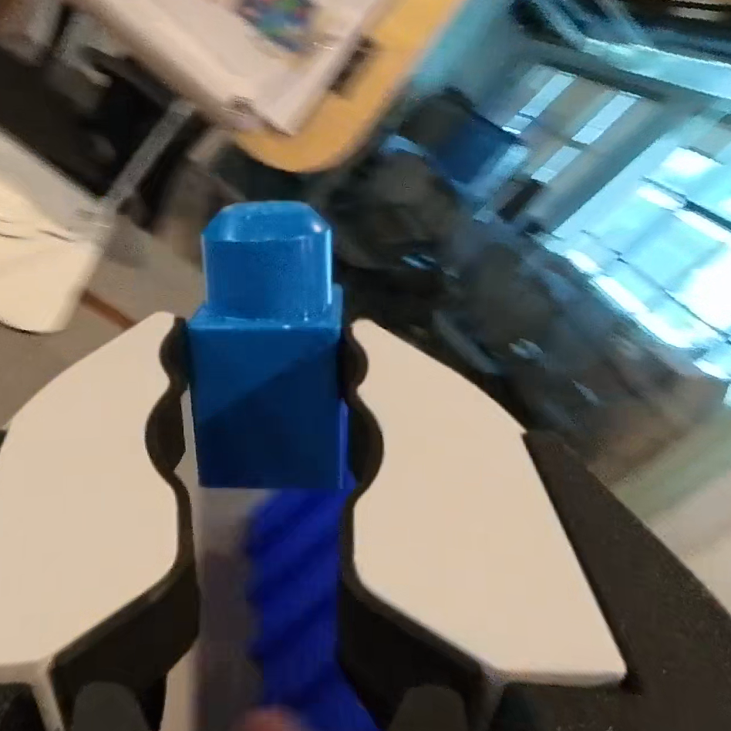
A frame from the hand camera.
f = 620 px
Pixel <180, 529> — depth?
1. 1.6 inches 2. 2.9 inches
2.
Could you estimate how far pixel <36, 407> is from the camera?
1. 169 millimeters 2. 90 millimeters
2.
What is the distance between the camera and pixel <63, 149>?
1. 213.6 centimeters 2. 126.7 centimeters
2.
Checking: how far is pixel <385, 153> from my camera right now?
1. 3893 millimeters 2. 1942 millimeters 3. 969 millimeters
1.
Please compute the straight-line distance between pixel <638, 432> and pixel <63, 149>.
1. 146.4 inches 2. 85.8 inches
1.
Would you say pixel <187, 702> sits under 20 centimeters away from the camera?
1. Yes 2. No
2.
